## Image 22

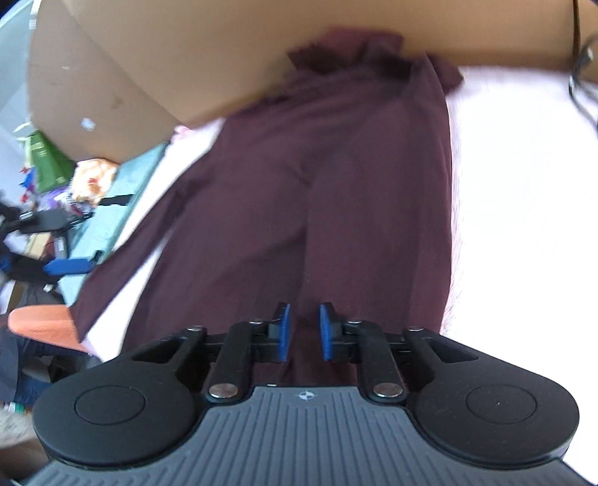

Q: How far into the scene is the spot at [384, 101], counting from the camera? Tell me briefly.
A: Roughly 10.1 inches from the viewpoint.
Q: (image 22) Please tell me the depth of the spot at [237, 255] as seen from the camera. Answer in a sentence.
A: I'd say 10.1 inches.
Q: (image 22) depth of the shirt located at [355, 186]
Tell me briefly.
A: 8.0 inches or so.
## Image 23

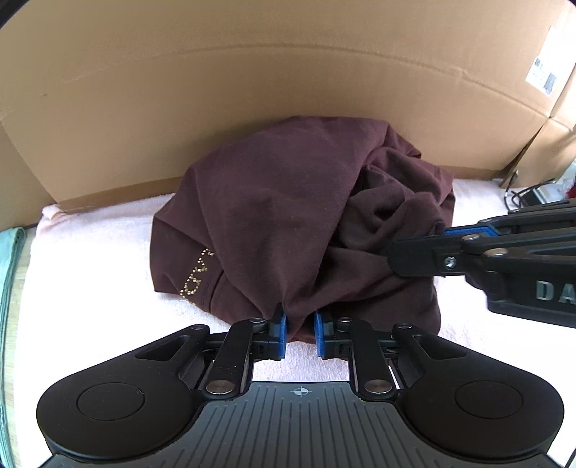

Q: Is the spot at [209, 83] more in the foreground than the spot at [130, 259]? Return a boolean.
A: True
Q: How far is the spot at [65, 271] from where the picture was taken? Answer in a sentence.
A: Its depth is about 8.5 inches.
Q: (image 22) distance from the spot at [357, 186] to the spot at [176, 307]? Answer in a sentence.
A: The distance is about 8.0 inches.
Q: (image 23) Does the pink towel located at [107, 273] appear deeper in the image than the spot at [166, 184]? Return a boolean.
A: False
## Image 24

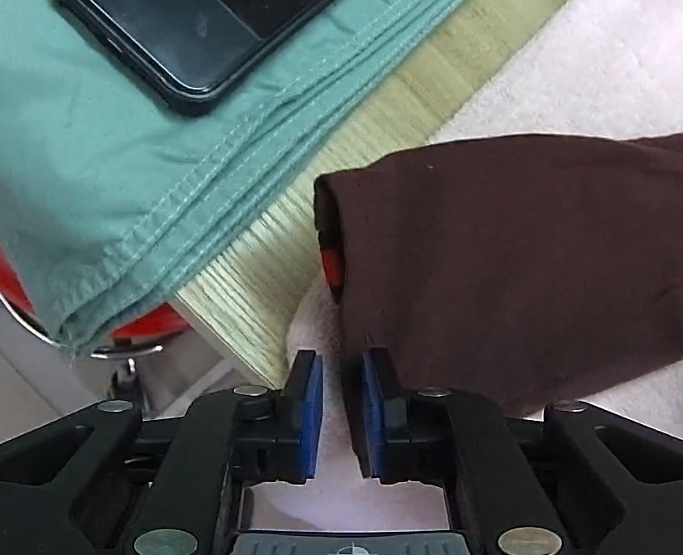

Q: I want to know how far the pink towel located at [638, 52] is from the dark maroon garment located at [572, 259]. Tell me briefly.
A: approx 5.7 inches
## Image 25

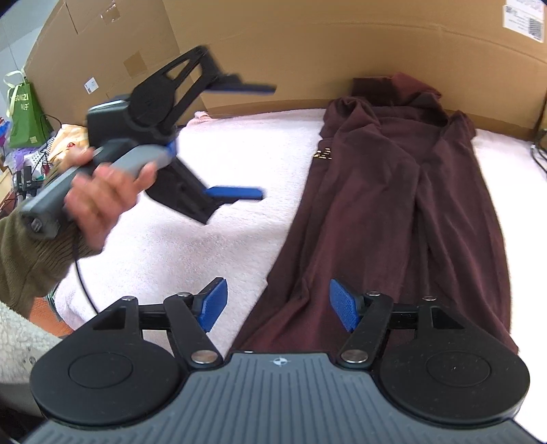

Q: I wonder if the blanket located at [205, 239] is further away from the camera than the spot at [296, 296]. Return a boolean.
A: True
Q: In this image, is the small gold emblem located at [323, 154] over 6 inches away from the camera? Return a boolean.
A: True
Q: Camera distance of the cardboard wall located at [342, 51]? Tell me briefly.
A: 14.2 inches.
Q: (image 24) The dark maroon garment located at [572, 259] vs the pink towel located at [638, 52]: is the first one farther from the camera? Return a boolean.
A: False
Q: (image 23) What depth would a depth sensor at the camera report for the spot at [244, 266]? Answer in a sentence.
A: It's 6.4 inches away.
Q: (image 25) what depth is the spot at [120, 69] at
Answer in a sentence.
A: It's about 18.5 inches away.
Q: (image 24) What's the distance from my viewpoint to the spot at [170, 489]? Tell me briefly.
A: 3.0 inches or so.
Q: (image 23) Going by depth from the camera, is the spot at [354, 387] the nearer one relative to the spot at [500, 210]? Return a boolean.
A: True
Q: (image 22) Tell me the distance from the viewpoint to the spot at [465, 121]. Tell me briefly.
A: 8.2 inches, roughly.
